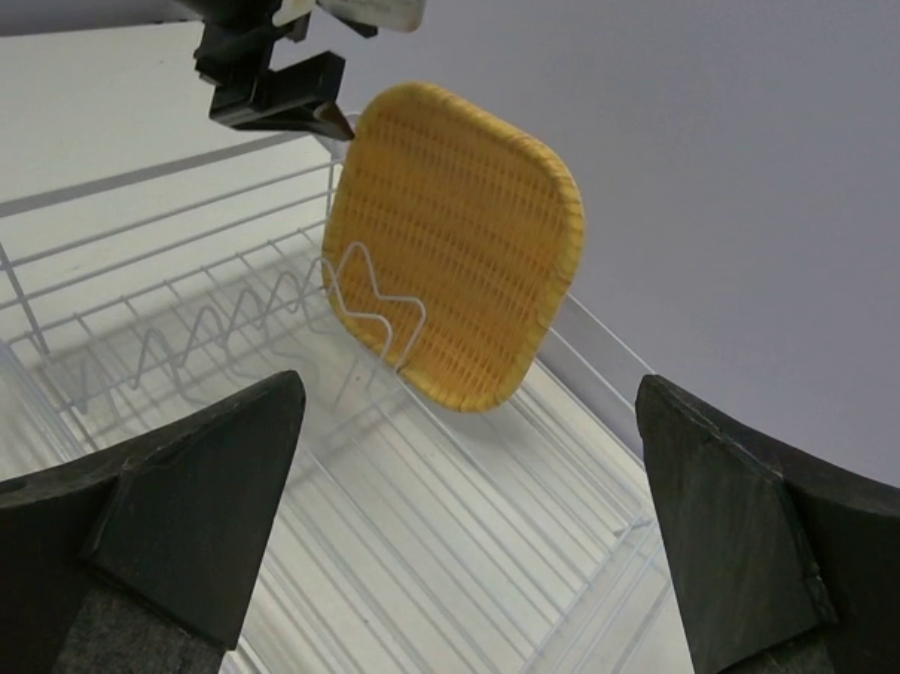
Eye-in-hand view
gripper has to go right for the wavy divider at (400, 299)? No
